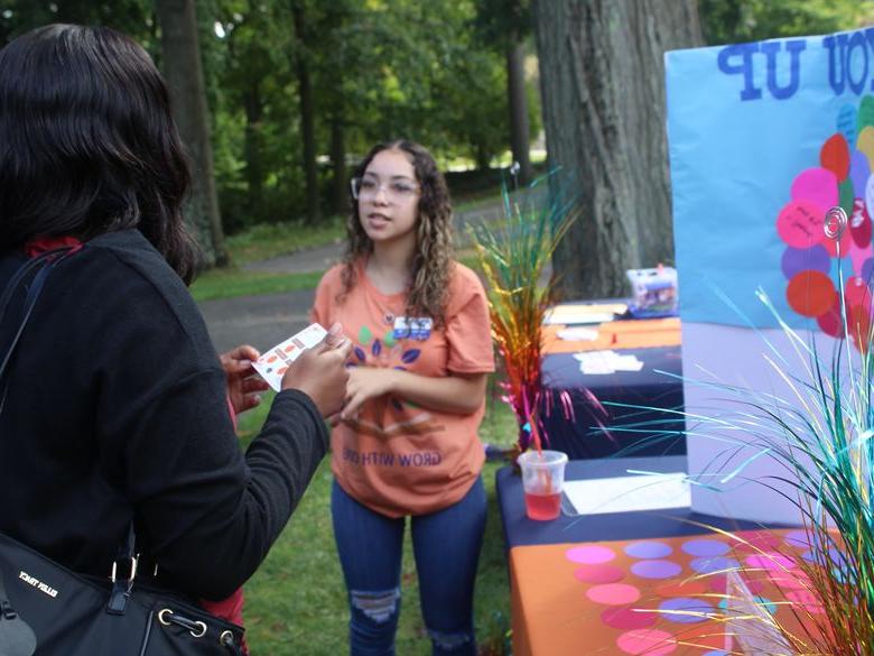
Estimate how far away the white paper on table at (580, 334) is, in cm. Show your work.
Endpoints: (556, 334), (599, 333)
Physical size ≈ 18.0 cm
Size in pixels = √((599 − 556)² + (334 − 333)²) = 43 px
Focal length ≈ 930 px
Distance = focal length × physical size ÷ size in pixels = 930 × 18.0 ÷ 43 = 389.3 cm
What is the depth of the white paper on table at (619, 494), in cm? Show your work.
Endpoints: (563, 497), (690, 488)
Physical size ≈ 30.9 cm
Size in pixels = √((690 − 563)² + (497 − 488)²) = 127 px
Distance = focal length × physical size ÷ size in pixels = 930 × 30.9 ÷ 127 = 226.3 cm
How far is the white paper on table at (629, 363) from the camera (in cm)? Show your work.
Endpoints: (617, 362), (643, 363)
Physical size ≈ 9.8 cm
Size in pixels = √((643 − 617)² + (363 − 362)²) = 26 px
Distance = focal length × physical size ÷ size in pixels = 930 × 9.8 ÷ 26 = 350.5 cm
